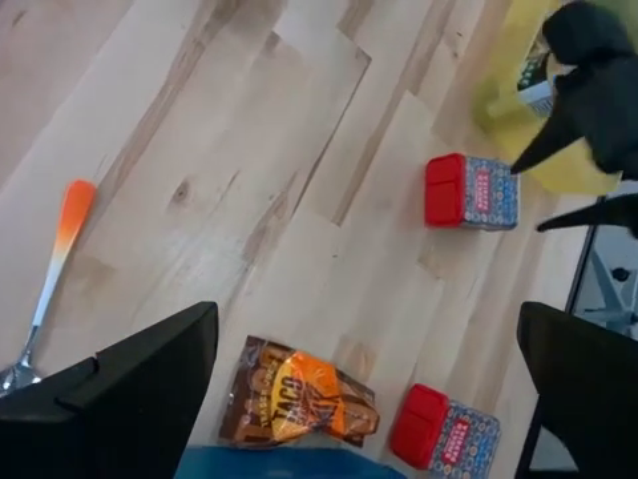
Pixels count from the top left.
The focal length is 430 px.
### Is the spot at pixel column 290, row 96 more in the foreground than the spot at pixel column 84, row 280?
No

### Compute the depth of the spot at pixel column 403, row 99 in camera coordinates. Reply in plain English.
Looks like 411 mm.

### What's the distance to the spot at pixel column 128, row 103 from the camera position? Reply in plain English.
Looks like 302 mm.

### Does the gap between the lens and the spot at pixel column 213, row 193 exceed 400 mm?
No

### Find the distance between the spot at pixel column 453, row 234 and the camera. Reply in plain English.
The depth is 434 mm.

